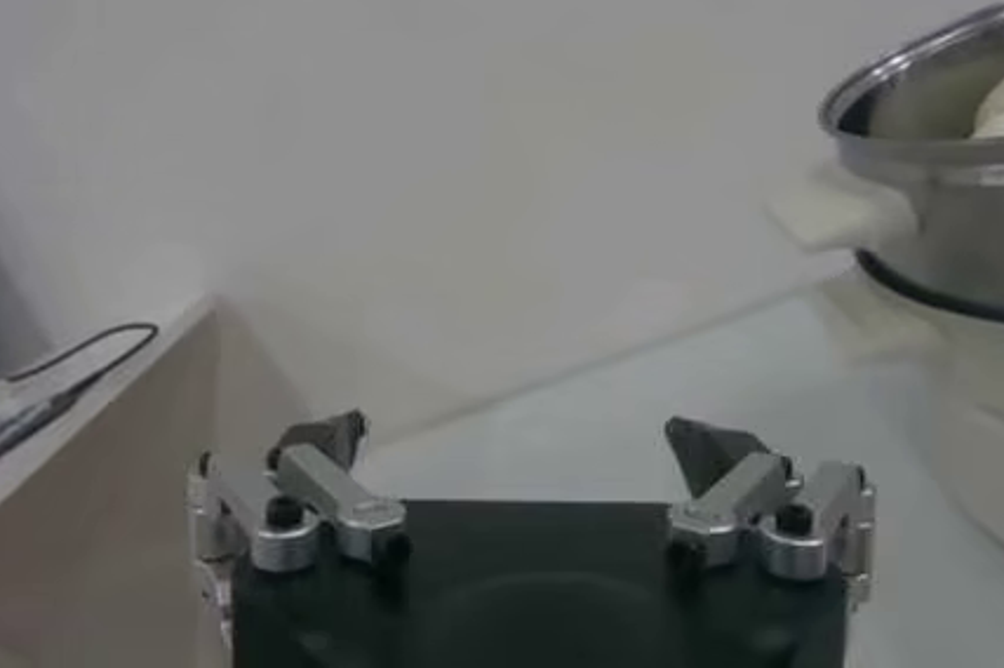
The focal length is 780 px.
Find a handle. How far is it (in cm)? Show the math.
Position in the image: (842, 212)
Edges: (792, 236), (889, 188)
Size in pixels = √((889 - 792)² + (236 - 188)²) = 108 px
Physical size ≈ 4.4 cm
Distance = focal length · physical size / size in pixels = 780 · 4.4 / 108 = 31.8 cm
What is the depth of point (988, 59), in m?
0.436
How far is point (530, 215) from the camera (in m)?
0.689
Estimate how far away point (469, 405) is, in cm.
73.9
